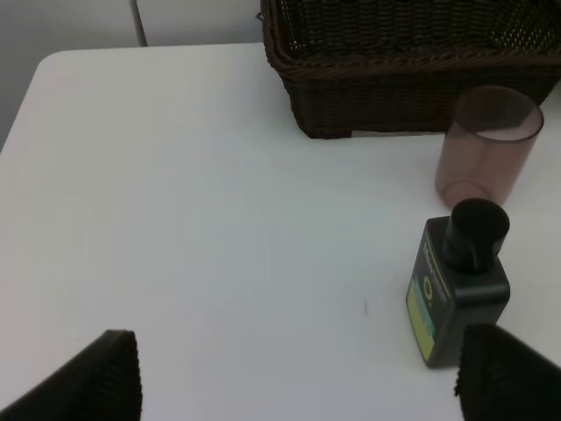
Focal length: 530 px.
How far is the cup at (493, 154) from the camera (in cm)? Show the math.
Real span ≈ 6.4 cm
Opposite edges: (447, 132), (521, 168)
Span in the image = √((521 − 447)² + (168 − 132)²) = 82 px
Distance from the camera = focal length × real span / span in the image = 530 × 6.4 / 82 = 41.4 cm
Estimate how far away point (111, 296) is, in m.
0.432
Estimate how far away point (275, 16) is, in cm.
53.6
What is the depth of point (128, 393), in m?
0.107
